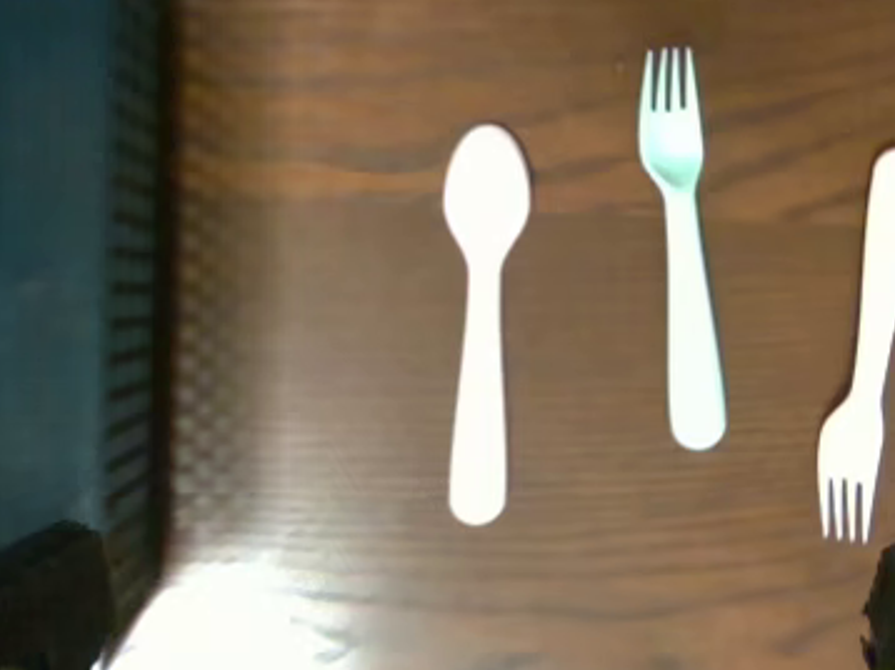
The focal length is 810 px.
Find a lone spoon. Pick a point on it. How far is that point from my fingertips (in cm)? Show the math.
Where the fingertips would meet: at (481, 597), depth ~ 9.5 cm
Lone spoon: at (481, 328), depth ~ 32.8 cm
Ahead = object depth - fingertip depth = 32.8 - 9.5 = 23.3 cm
Right of the fingertips ~ 0.0 cm
Down from the fingertips ~ -2.3 cm
Total distance = sqrt(ahead**2 + right**2 + down**2) = sqrt(23.3**2 + 0.0**2 + (-2.3)**2) = 23.4 cm
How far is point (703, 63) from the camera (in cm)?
33.1
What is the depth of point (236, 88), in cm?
32.6
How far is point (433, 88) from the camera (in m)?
0.328
